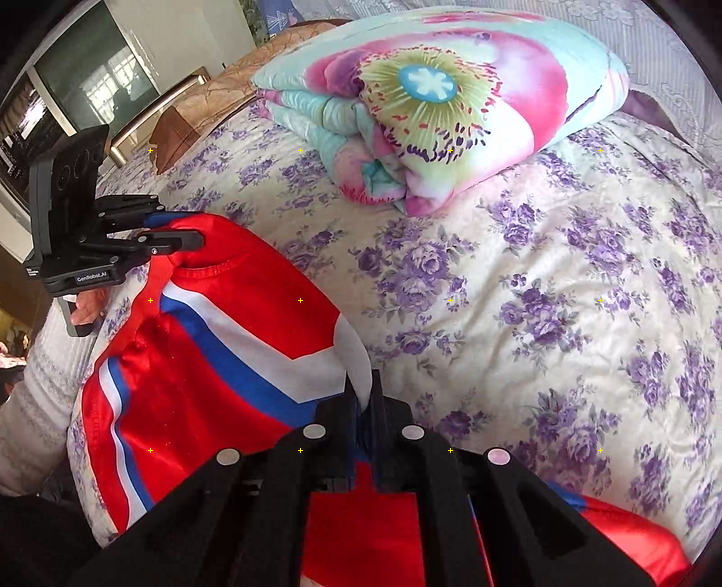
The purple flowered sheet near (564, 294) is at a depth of 15 centimeters.
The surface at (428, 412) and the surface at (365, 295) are 8 centimeters apart.
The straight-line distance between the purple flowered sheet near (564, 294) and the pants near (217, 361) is 24 centimeters.
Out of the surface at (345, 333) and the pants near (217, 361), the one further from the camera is the pants near (217, 361).
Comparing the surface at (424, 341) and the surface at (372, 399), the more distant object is the surface at (424, 341).
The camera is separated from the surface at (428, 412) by 15 centimeters.
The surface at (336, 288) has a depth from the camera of 18 centimeters.
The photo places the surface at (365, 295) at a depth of 17 centimeters.
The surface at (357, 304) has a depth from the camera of 17 centimeters.
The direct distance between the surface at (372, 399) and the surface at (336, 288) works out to 10 centimeters.
